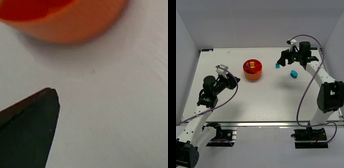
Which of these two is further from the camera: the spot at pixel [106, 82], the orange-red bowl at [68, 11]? spot at pixel [106, 82]
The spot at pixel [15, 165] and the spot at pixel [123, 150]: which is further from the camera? spot at pixel [123, 150]
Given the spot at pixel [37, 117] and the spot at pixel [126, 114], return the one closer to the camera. spot at pixel [37, 117]
